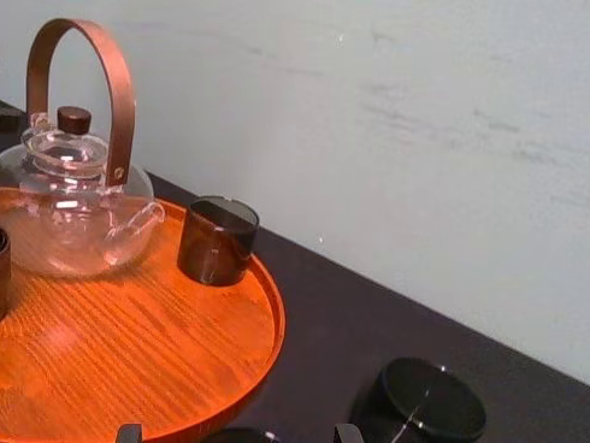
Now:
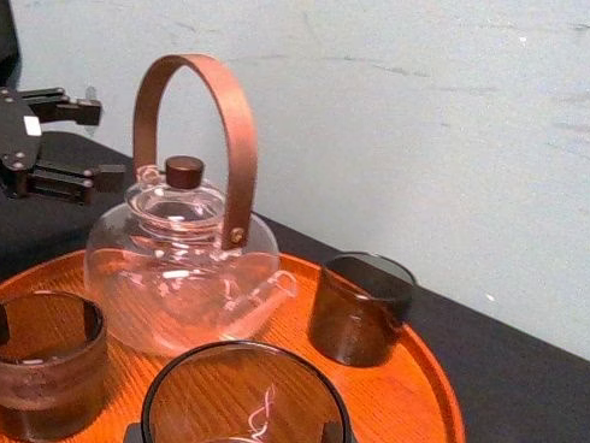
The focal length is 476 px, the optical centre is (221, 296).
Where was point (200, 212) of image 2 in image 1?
[87, 156]
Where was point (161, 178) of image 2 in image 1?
[53, 125]
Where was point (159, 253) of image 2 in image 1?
[53, 186]
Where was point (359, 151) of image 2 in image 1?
[222, 115]
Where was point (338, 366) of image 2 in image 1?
[201, 286]
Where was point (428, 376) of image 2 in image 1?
[266, 292]
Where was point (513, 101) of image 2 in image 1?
[334, 85]
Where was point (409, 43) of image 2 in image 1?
[261, 29]
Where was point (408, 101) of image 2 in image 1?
[260, 77]
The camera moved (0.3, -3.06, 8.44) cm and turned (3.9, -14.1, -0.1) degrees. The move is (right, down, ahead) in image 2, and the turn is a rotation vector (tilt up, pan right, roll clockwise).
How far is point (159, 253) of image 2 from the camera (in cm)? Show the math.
Match in image 1: (53, 186)
Lens distortion: small
With the camera's turn undone = (53, 186) rotated by (-3.9, 14.1, 0.1) degrees = (178, 224)
Shift in y = 224 − 253 = -29 px
Pixels from centre = 224 − 296 = -72 px
Depth = (focal length × move down − pixels from centre × move ahead) ÷ shift = (476 × (-3.06) − (-72) × 8.44) ÷ (-29) = (-1456.56 − (-607.68)) ÷ (-29) = -848.88 ÷ (-29) = 29.3 cm
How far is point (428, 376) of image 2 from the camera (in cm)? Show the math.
Match in image 1: (266, 292)
Lens distortion: small
With the camera's turn undone = (266, 292) rotated by (-3.9, 14.1, 0.1) degrees = (390, 325)
Shift in y = 325 − 376 = -51 px
Pixels from centre = 325 − 296 = 29 px
Depth = (focal length × move down − pixels from centre × move ahead) ÷ shift = (476 × (-3.06) − 29 × 8.44) ÷ (-51) = (-1456.56 − 244.76) ÷ (-51) = -1701.32 ÷ (-51) = 33.4 cm
